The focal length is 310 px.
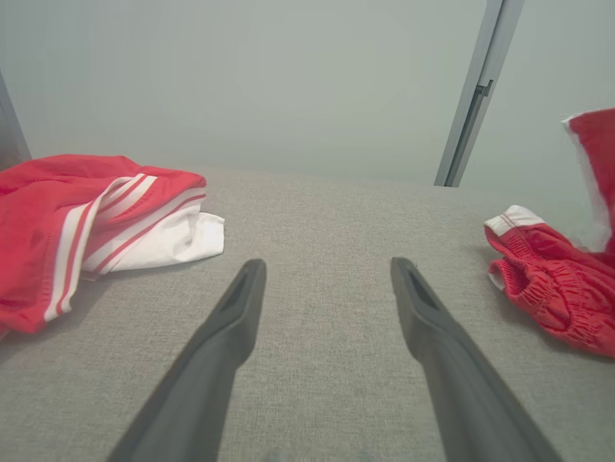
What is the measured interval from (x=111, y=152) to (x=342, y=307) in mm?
730

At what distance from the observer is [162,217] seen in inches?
10.83

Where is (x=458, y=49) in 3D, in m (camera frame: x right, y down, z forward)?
(0.303, -0.366, 0.619)

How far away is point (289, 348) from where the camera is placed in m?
0.205

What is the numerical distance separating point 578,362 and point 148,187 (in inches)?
14.09

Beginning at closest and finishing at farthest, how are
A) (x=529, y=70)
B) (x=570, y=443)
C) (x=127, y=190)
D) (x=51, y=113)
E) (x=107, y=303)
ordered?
1. (x=570, y=443)
2. (x=107, y=303)
3. (x=127, y=190)
4. (x=529, y=70)
5. (x=51, y=113)

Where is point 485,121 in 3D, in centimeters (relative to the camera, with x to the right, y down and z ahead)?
(40.6, -25.0, 69.6)

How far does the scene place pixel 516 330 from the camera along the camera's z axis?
0.218 m

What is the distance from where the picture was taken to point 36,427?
0.165 m

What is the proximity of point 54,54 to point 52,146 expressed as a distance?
0.655 feet

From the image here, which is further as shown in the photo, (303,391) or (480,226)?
(480,226)

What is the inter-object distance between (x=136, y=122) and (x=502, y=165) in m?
0.851

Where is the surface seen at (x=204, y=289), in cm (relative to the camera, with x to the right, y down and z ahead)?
(-7.8, 4.5, 24.5)

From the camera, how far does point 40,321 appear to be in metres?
0.200

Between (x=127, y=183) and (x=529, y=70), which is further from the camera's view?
(x=529, y=70)

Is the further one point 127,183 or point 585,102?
point 585,102

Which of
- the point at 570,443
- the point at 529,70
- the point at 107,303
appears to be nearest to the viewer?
the point at 570,443

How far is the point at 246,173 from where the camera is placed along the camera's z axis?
461mm

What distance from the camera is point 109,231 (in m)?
0.248

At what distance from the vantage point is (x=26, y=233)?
211mm

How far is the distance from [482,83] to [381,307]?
0.652 meters

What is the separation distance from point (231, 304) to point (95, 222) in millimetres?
202

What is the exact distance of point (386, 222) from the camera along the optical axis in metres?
0.340
